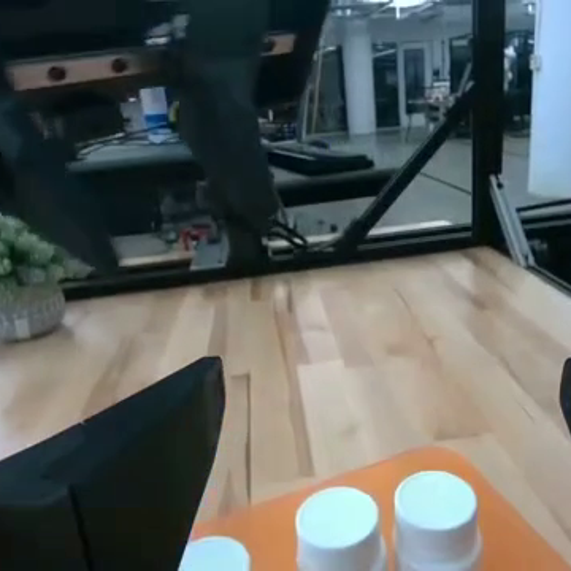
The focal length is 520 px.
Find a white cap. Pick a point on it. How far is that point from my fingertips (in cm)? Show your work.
Where the fingertips would meet: pixel (396, 381), depth ≈ 11.0 cm
White cap: pixel (338, 513), depth ≈ 22.4 cm
Forward = object depth - fingertip depth = 22.4 - 11.0 = 11.4 cm
Right of the fingertips ≈ -1.5 cm
Down from the fingertips ≈ 7.8 cm
Total distance = √(forward² + right² + down²) = √(11.4² + (-1.5)² + 7.8²) = 13.9 cm
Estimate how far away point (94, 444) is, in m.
0.068
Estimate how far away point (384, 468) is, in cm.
34.9
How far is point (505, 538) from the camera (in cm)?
29.0
